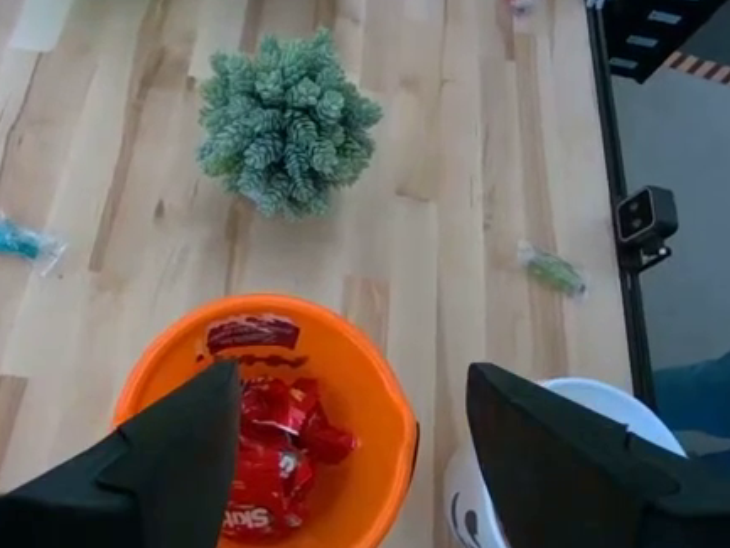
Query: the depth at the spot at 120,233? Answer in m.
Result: approximately 0.456 metres
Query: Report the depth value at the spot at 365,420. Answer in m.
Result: approximately 0.356 metres
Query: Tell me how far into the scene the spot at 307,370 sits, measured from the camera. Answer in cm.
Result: approximately 38.6 centimetres
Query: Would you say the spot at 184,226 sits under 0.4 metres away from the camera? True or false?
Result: false
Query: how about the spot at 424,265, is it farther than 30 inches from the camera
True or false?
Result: false
